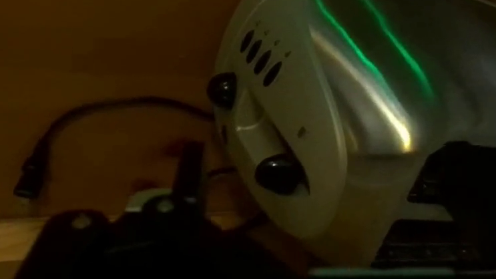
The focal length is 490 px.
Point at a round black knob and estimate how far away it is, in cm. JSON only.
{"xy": [221, 84], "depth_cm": 32.2}
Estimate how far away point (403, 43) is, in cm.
28.2
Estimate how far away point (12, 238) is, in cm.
42.8
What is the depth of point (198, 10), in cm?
36.8
